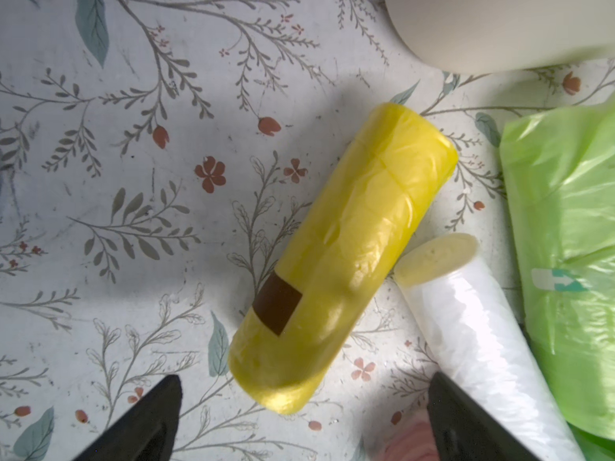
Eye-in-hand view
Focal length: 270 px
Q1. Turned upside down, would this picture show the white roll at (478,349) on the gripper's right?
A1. no

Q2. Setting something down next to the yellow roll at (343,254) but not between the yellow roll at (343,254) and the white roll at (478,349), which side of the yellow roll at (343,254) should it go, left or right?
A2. left

